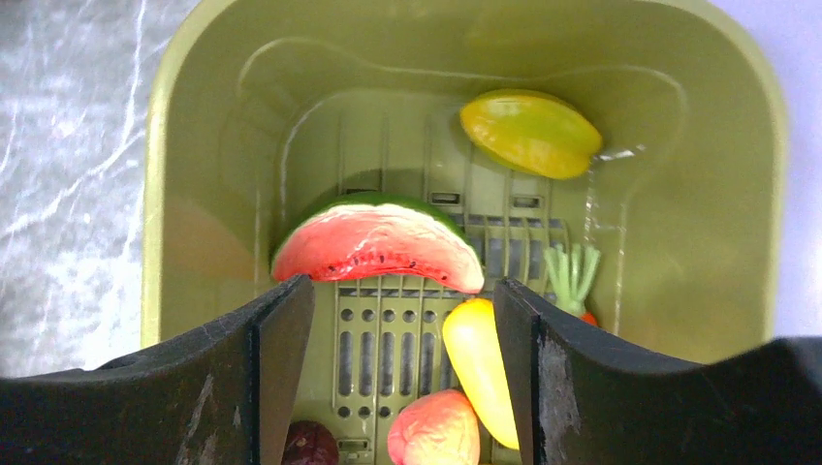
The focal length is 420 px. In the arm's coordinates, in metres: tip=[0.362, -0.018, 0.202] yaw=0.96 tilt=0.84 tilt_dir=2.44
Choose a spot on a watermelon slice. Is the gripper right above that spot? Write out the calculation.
Watermelon slice: pixel (375, 234)
Spot straight below the gripper: (391, 250)
Offset right in the picture: about -0.010 m
Offset up in the picture: about 0.011 m
Picture right, in the arm's axes = (cos(yaw), sin(yaw)) = (cos(0.96), sin(0.96)) = (0.574, 0.819)
Picture up, in the arm's axes = (-sin(yaw), cos(yaw)) = (-0.819, 0.574)
Move = offset right * picture right + offset up * picture up = -0.010 * (0.574, 0.819) + 0.011 * (-0.819, 0.574) = (-0.015, -0.002) m
Goal = tip + move = (0.362, -0.018) + (-0.015, -0.002) = (0.347, -0.020) m
Distance to move = sqrt((-0.015)^2 + (-0.002)^2) = 0.015 m
Lined up (within 0.02 m)? 0.015 < 0.02, so yes
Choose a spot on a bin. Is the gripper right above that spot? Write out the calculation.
Bin: pixel (312, 91)
Spot straight below the gripper: (391, 250)
Offset right in the picture: about -0.052 m
Offset up in the picture: about 0.108 m
Picture right, in the arm's axes = (cos(yaw), sin(yaw)) = (cos(0.96), sin(0.96)) = (0.574, 0.819)
Picture up, in the arm's axes = (-sin(yaw), cos(yaw)) = (-0.819, 0.574)
Move = offset right * picture right + offset up * picture up = -0.052 * (0.574, 0.819) + 0.108 * (-0.819, 0.574) = (-0.118, 0.019) m
Goal = tip + move = (0.362, -0.018) + (-0.118, 0.019) = (0.244, 0.001) m
Distance to move = sqrt((-0.118)^2 + 0.019^2) = 0.120 m
Lined up (within 0.02 m)? 0.120 >= 0.02, so no
